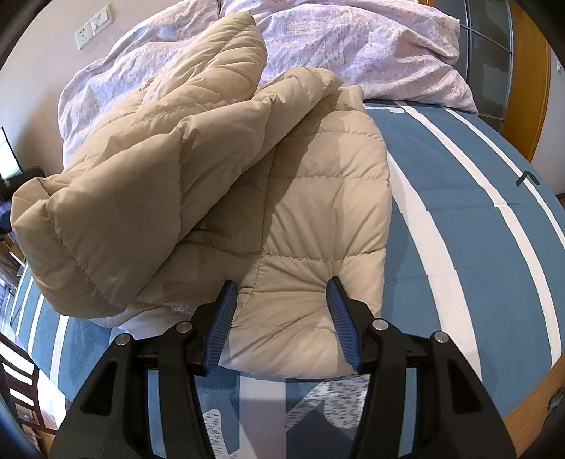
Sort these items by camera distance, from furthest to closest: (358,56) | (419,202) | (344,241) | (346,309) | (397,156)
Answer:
(358,56) > (397,156) > (419,202) > (344,241) > (346,309)

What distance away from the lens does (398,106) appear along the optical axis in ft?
1.090

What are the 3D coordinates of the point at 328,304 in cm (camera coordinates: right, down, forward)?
(2.4, 4.0, 10.9)

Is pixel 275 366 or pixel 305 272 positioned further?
pixel 305 272

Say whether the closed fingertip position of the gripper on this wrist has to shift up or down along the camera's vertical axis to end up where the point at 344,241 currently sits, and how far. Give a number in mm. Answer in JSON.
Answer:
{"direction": "up", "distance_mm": 29}

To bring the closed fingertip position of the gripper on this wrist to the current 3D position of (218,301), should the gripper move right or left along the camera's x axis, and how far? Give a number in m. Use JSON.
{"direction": "left", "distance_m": 0.030}

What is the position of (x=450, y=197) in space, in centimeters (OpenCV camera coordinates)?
(17.1, -3.2, 17.1)

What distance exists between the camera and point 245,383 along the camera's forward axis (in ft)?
0.352

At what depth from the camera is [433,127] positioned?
270mm

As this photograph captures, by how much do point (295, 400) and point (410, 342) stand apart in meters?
0.076

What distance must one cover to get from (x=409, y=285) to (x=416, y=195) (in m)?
0.097

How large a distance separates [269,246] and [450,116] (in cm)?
45.5

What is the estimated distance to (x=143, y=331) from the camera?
0.104 metres

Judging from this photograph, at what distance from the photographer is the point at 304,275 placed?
11.9 cm

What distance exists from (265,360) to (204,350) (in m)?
0.044

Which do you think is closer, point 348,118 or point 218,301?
point 218,301

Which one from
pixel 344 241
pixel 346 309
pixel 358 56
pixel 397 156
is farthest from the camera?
pixel 358 56

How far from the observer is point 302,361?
9.3 centimetres

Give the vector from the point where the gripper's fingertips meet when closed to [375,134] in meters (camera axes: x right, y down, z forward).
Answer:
(0.063, -0.101, 0.001)

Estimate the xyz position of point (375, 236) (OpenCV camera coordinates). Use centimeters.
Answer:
(5.1, 0.4, 11.2)

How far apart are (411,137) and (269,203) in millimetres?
257

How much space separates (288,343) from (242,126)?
106 millimetres

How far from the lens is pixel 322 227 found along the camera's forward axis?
11.9cm

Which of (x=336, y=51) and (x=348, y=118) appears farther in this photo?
(x=336, y=51)

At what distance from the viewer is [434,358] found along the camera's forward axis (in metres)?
0.051

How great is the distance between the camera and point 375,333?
0.225 feet

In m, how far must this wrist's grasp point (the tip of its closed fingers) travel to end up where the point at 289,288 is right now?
0.012
